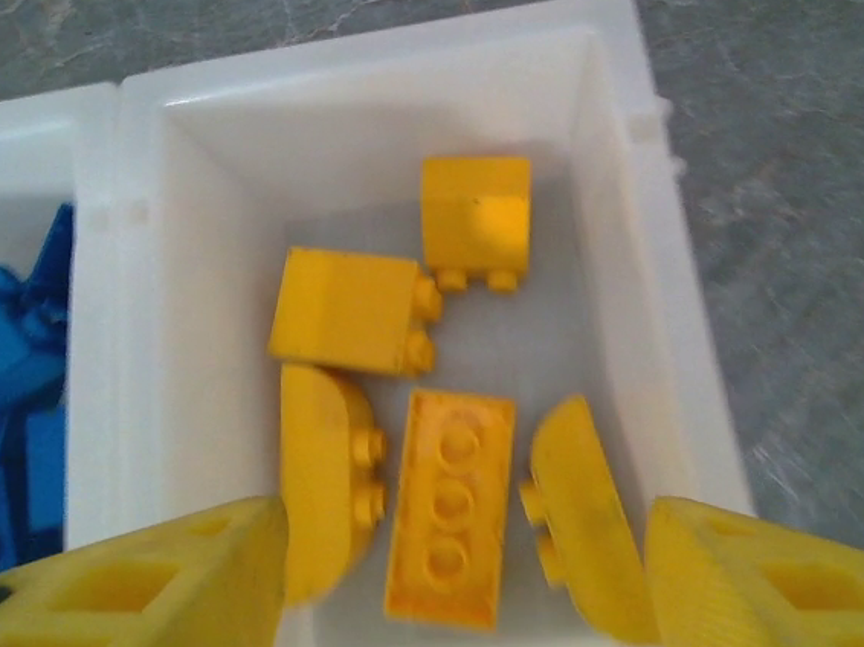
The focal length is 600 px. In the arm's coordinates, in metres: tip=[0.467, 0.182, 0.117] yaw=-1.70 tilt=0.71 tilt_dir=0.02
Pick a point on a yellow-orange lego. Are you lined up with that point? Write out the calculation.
Yellow-orange lego: pixel (353, 310)
Spot straight below the gripper: (503, 491)
Gap right in the picture ≈ -0.040 m
Gap up in the picture ≈ 0.049 m
Picture right, in the arm's axes = (cos(yaw), sin(yaw)) = (cos(-1.70), sin(-1.70)) = (-0.129, -0.992)
Picture up, in the arm's axes = (-sin(yaw), cos(yaw)) = (0.992, -0.129)
Move = gap right * picture right + gap up * picture up = -0.040 * (-0.129, -0.992) + 0.049 * (0.992, -0.129) = (0.054, 0.033) m
Target = tip + move = (0.467, 0.182) + (0.054, 0.033) = (0.521, 0.215) m
Length of the move = sqrt(0.054^2 + 0.033^2) = 0.063 m
Lined up (within 0.02 m)? 0.063 >= 0.02, so no
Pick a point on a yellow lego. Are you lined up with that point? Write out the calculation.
Yellow lego: pixel (451, 516)
Spot straight below the gripper: (503, 491)
Gap right in the picture ≈ -0.015 m
Gap up in the picture ≈ -0.007 m
Picture right, in the arm's axes = (cos(yaw), sin(yaw)) = (cos(-1.70), sin(-1.70)) = (-0.129, -0.992)
Picture up, in the arm's axes = (-sin(yaw), cos(yaw)) = (0.992, -0.129)
Move = gap right * picture right + gap up * picture up = -0.015 * (-0.129, -0.992) + (-0.007) * (0.992, -0.129) = (-0.005, 0.016) m
Target = tip + move = (0.467, 0.182) + (-0.005, 0.016) = (0.462, 0.198) m
Length of the move = sqrt((-0.005)^2 + 0.016^2) = 0.017 m
Lined up (within 0.02 m)? 0.017 < 0.02, so yes
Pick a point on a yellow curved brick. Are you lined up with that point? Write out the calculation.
Yellow curved brick: pixel (589, 554)
Spot straight below the gripper: (503, 491)
Gap right in the picture ≈ 0.023 m
Gap up in the picture ≈ -0.014 m
Picture right, in the arm's axes = (cos(yaw), sin(yaw)) = (cos(-1.70), sin(-1.70)) = (-0.129, -0.992)
Picture up, in the arm's axes = (-sin(yaw), cos(yaw)) = (0.992, -0.129)
Move = gap right * picture right + gap up * picture up = 0.023 * (-0.129, -0.992) + (-0.014) * (0.992, -0.129) = (-0.017, -0.021) m
Target = tip + move = (0.467, 0.182) + (-0.017, -0.021) = (0.450, 0.161) m
Length of the move = sqrt((-0.017)^2 + (-0.021)^2) = 0.027 m
Lined up (within 0.02 m)? 0.027 >= 0.02, so no
